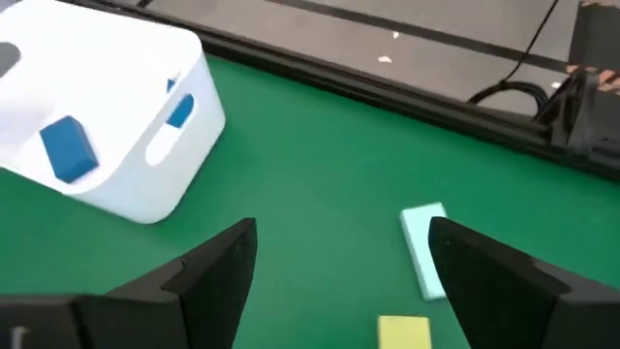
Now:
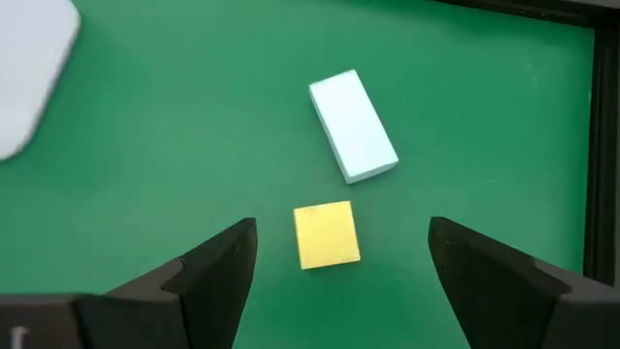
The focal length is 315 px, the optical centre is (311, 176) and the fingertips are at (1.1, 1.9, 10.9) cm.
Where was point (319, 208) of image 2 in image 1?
[399, 318]
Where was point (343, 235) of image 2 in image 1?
[419, 346]
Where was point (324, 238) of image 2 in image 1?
[402, 345]
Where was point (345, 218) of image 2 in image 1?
[422, 332]
